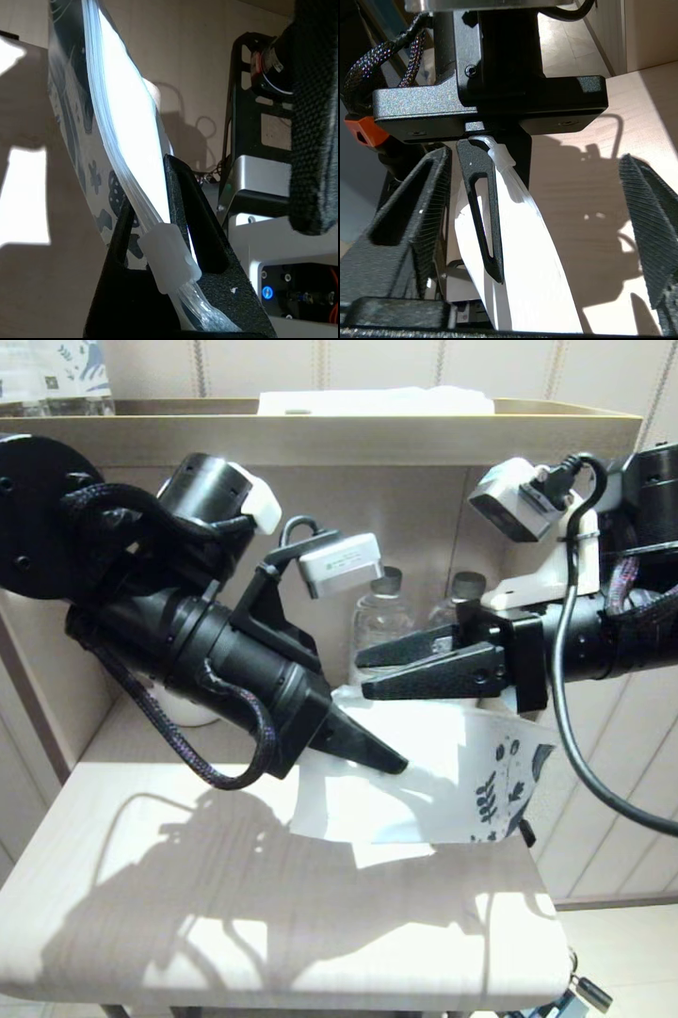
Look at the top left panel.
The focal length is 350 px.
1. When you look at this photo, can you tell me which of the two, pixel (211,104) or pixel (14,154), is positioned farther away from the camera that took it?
The farther one is pixel (211,104).
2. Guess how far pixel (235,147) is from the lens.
Pixel (235,147) sits about 0.515 meters away.
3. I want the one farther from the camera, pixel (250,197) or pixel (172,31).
pixel (172,31)
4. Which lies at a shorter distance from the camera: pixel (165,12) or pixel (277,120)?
Pixel (277,120) is closer to the camera.
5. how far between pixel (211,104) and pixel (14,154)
roughly 1.152 meters
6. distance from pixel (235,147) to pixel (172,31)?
Around 1.005 meters.
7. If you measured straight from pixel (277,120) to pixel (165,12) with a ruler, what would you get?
About 1.009 meters, straight-line.
